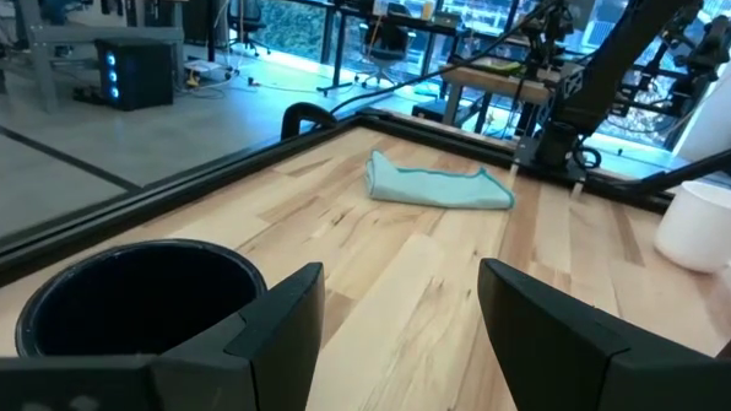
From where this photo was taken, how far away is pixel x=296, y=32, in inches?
It's about 182 inches away.

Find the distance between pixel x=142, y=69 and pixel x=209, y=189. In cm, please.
Close to 295 centimetres.

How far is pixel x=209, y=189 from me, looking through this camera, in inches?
It's about 18 inches away.

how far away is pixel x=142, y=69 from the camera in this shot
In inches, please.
Approximately 112 inches.

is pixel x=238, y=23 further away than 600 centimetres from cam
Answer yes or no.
No

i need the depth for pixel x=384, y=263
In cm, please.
40 centimetres.

